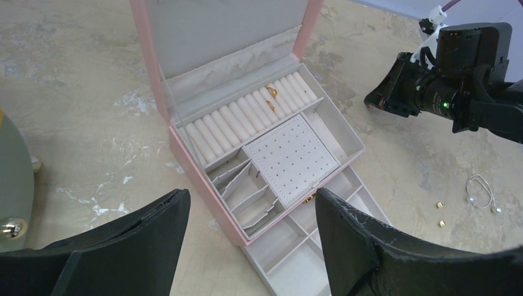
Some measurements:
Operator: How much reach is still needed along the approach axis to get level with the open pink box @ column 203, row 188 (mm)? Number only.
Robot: 106
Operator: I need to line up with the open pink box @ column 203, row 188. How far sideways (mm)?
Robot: left: 69
